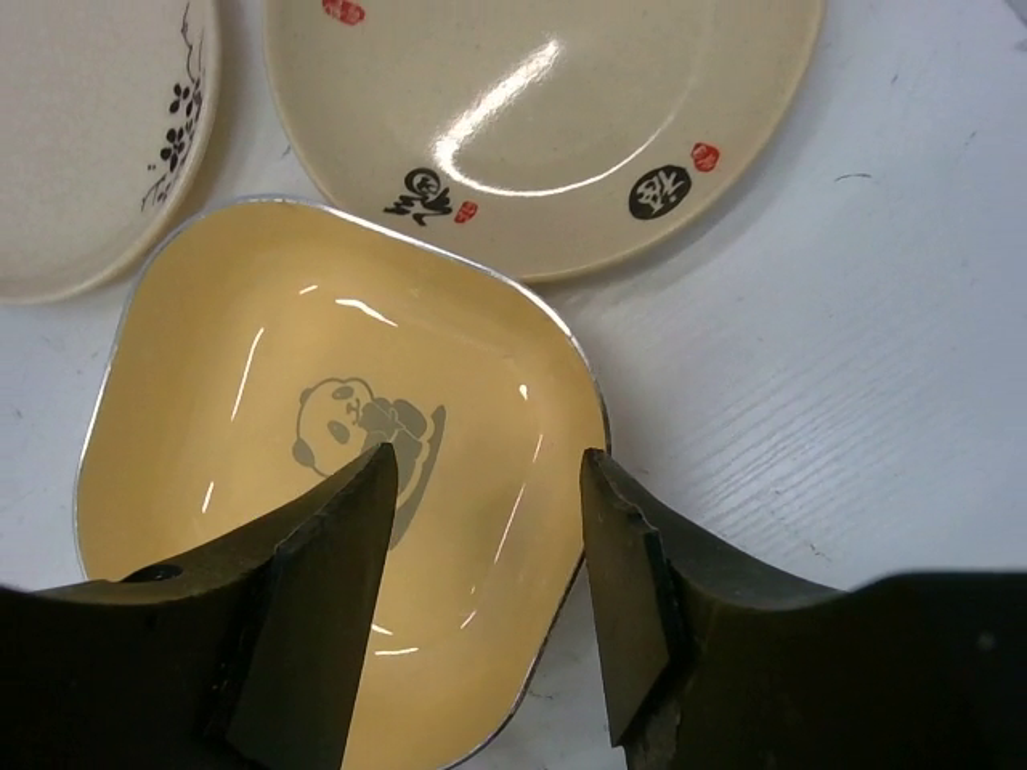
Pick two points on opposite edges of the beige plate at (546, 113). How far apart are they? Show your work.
Physical size ≈ 13.2 cm
Edges: (291, 141), (766, 141)
Size in the image = 766 - 291 = 475 px
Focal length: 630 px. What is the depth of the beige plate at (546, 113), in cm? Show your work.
Distance = focal length * physical size / size in the image = 630 * 13.2 / 475 = 17.5 cm
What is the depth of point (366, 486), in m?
0.119
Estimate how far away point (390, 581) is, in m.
0.200
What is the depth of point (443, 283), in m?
0.179
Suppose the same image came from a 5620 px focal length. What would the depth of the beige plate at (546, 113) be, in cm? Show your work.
Distance = focal length * physical size / size in the image = 5620 * 13.2 / 475 = 156.2 cm
